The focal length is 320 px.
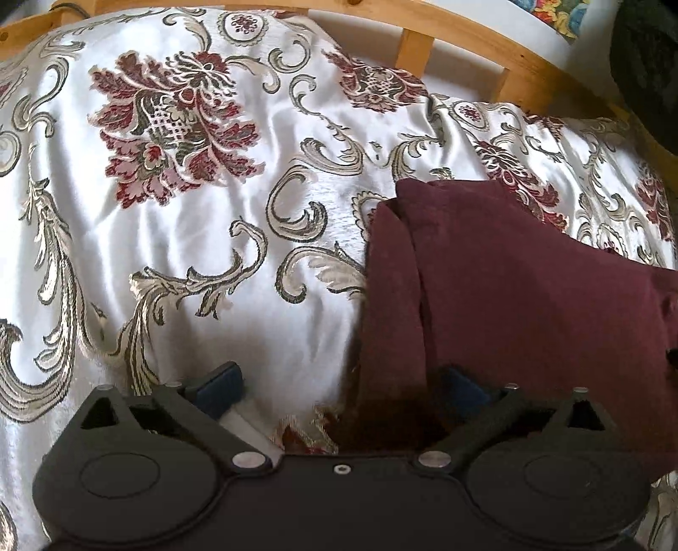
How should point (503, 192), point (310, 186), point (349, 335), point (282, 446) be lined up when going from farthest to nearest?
1. point (503, 192)
2. point (310, 186)
3. point (349, 335)
4. point (282, 446)

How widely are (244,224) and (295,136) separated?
0.378 feet

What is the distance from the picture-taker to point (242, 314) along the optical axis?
167 mm

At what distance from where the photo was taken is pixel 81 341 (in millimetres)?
108

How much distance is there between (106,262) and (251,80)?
24.2 cm

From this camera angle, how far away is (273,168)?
0.778 ft

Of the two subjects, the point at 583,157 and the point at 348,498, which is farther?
the point at 583,157

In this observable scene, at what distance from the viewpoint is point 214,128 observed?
221 millimetres

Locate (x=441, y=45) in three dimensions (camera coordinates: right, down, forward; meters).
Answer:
(0.153, -0.384, 0.364)

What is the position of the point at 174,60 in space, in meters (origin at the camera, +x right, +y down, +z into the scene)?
(-0.156, -0.214, 0.202)

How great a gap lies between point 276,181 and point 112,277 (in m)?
0.140

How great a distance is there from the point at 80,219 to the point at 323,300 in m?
0.157

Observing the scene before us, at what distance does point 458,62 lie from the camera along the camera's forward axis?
386mm

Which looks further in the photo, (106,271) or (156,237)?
(156,237)

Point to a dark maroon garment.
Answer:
(516,305)

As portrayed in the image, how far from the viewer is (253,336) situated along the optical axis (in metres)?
0.162

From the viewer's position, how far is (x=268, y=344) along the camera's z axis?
16.2 centimetres

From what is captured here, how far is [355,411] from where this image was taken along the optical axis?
15.1 centimetres
